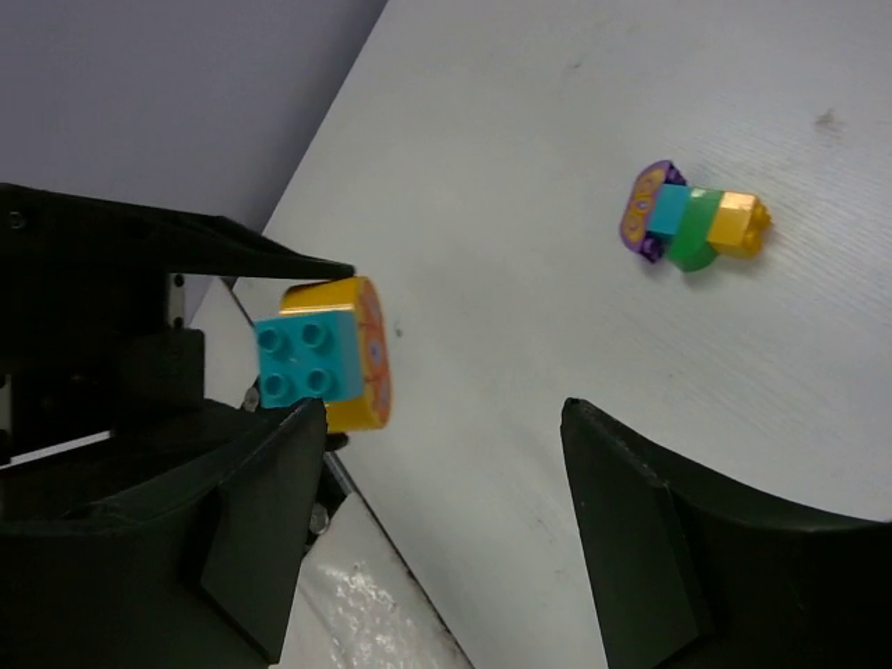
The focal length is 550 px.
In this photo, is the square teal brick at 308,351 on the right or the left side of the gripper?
left
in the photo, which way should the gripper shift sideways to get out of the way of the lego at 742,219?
left
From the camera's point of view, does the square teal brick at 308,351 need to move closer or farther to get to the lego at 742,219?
farther
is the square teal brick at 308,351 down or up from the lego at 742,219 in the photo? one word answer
down
